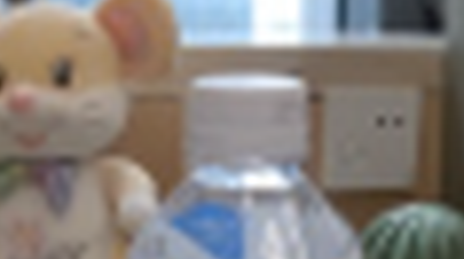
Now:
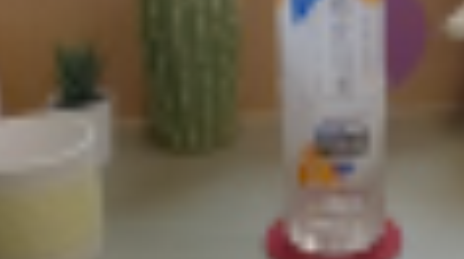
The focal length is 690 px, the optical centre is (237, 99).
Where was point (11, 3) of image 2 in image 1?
out of view
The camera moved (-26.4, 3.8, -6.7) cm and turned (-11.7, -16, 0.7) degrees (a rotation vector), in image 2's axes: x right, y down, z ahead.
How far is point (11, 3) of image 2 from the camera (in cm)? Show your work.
Same point in image 1: out of view, so can't triangulate
Depth: about 65.0 cm
